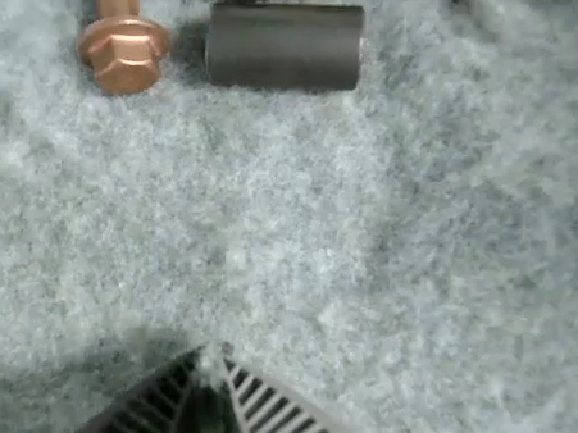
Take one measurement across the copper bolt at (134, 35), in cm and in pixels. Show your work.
Actual size ≈ 1.9 cm
Edge pixels: (90, 25), (170, 44)
Apparent size = √((170 - 90)² + (44 - 25)²) = 82 px
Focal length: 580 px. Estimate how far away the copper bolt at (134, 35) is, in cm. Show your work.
Depth = focal length · actual size / apparent size = 580 · 1.9 / 82 = 13.4 cm
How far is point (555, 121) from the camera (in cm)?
14.0
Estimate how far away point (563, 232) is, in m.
0.139
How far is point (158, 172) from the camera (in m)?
0.148
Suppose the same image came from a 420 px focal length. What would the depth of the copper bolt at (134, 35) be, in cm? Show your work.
Depth = focal length · actual size / apparent size = 420 · 1.9 / 82 = 9.7 cm
